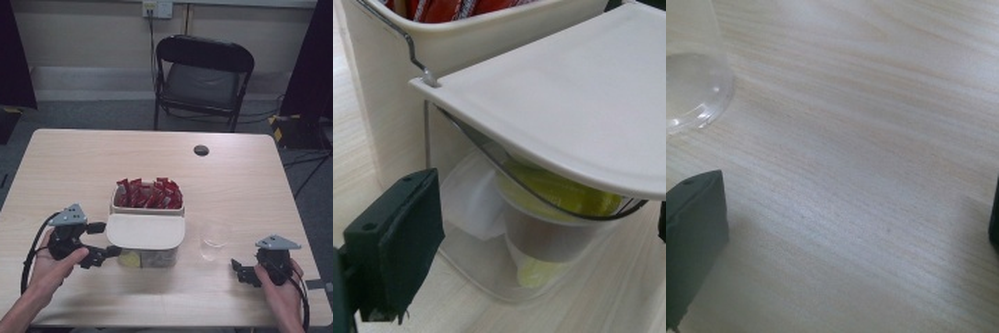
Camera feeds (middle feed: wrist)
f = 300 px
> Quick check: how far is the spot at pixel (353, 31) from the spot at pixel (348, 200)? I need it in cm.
About 11.9cm, straight-line.
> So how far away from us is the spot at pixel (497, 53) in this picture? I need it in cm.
Close to 11.1cm.
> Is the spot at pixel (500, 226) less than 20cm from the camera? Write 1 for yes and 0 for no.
1
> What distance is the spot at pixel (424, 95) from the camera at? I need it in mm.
94mm from the camera.
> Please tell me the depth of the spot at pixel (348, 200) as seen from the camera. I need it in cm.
20.2cm or so.
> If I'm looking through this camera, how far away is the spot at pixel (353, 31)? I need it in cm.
I'd estimate 11.8cm.
